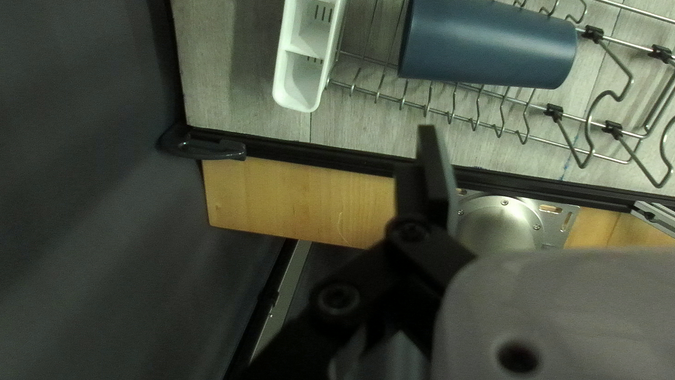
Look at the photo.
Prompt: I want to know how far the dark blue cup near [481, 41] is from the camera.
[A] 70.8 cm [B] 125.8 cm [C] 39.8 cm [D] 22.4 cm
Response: C

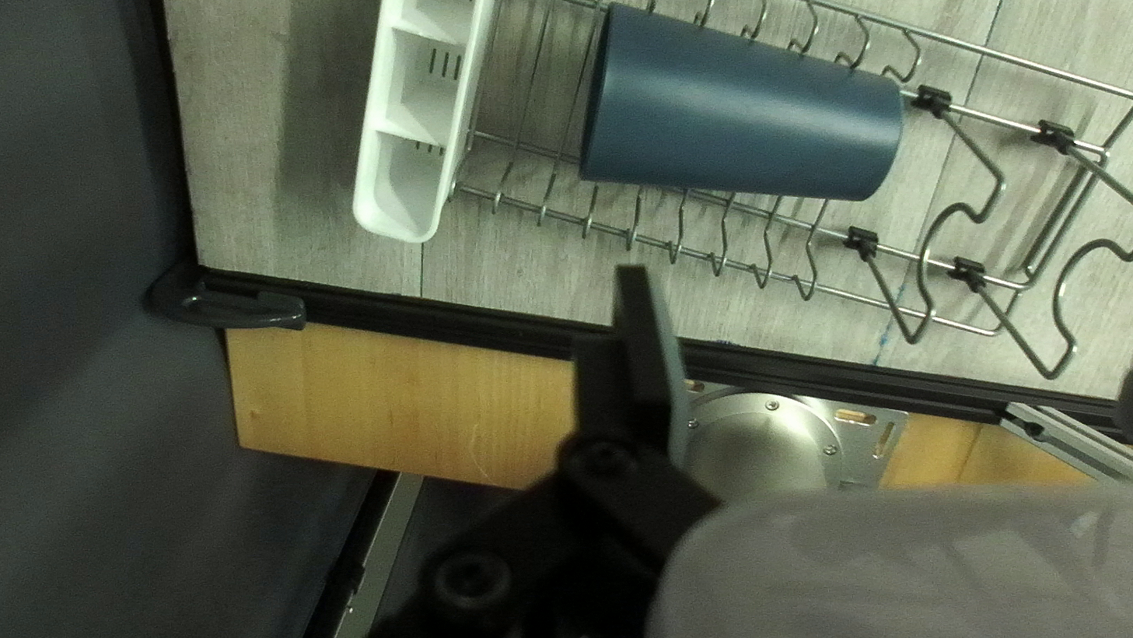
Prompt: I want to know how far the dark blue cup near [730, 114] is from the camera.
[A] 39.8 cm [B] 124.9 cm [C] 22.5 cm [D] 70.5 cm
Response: A

